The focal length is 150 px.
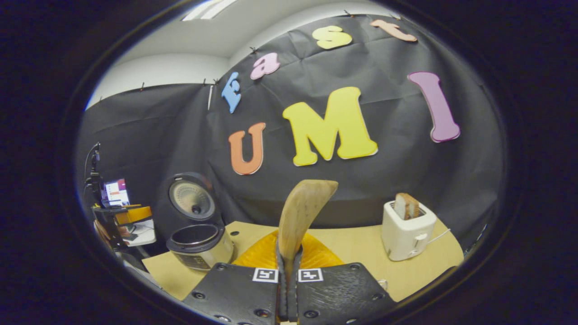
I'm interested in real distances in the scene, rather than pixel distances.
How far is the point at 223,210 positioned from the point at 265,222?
1.495 feet

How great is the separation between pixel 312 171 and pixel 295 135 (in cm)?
20.0

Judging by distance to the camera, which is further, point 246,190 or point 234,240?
point 246,190

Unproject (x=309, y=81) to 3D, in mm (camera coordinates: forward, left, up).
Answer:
(555, -102, 496)

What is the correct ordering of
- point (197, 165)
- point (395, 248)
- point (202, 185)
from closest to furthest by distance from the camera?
point (395, 248) → point (202, 185) → point (197, 165)

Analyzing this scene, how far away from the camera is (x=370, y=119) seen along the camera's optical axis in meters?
0.451

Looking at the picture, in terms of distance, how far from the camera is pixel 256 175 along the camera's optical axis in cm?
82.5

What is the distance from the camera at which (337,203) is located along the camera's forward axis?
23.38 inches

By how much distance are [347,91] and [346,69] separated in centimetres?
13.9

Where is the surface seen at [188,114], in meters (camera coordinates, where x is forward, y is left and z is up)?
(0.929, 0.814, 0.576)

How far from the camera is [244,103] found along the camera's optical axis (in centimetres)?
82.1

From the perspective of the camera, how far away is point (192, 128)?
3.190 ft

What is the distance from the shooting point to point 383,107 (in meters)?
0.408

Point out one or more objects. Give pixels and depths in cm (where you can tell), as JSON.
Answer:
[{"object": "cooker", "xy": [198, 243], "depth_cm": 33.8}, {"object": "table", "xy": [357, 246], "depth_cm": 44.6}, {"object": "wooden spoon", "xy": [300, 212]}, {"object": "white toaster", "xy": [406, 229], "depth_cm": 25.2}]

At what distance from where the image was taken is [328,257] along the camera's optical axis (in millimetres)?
86

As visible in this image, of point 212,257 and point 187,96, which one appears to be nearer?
point 212,257

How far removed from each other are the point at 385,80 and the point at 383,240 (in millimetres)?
691

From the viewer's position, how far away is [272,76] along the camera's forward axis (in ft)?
2.170
